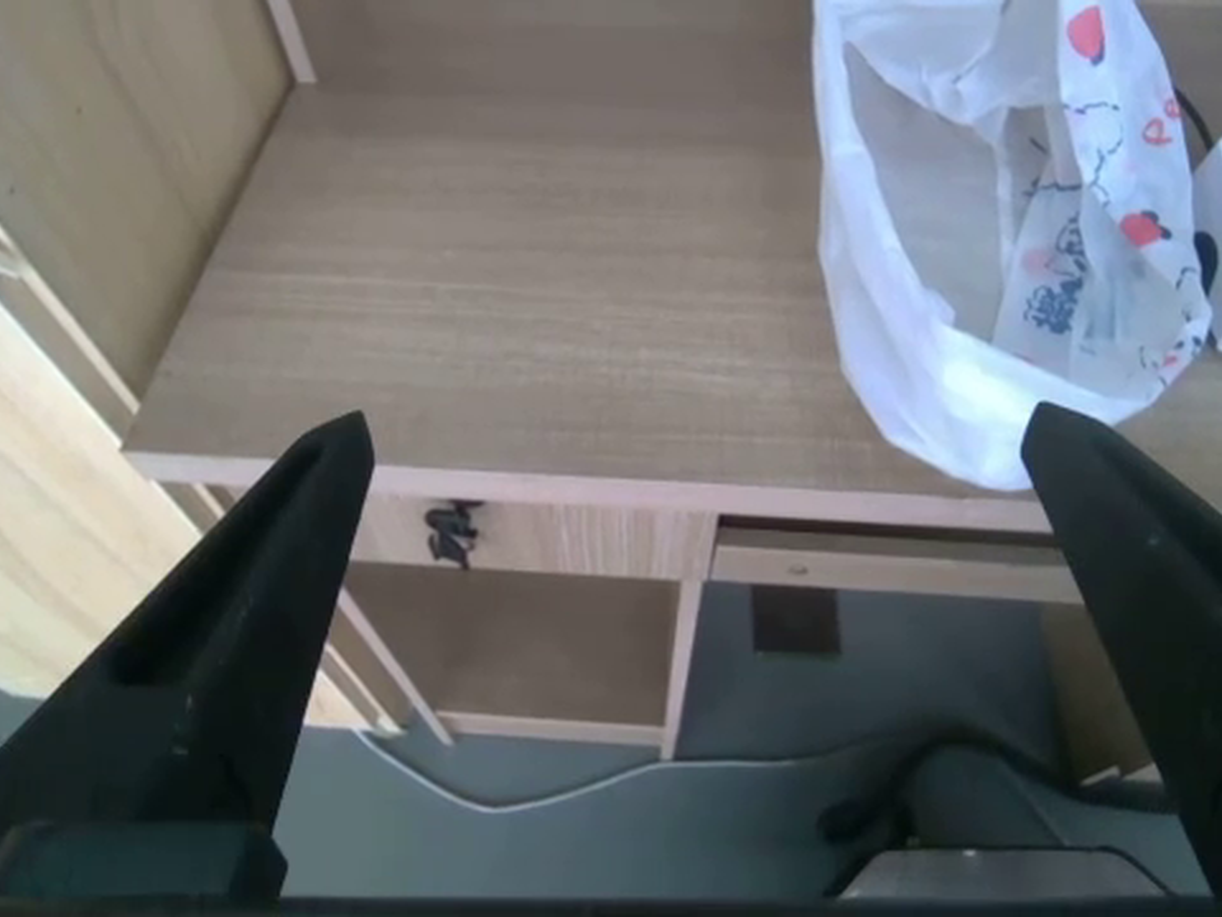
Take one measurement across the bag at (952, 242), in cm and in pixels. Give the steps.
Real size: about 19.2 cm
Edges: (820, 248), (1191, 233)
Size in pixels = sqrt((1191 - 820)^2 + (248 - 233)^2) = 371 px
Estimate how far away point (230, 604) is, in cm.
9.2
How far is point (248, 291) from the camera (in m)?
0.493
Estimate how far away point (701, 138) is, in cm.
57.7
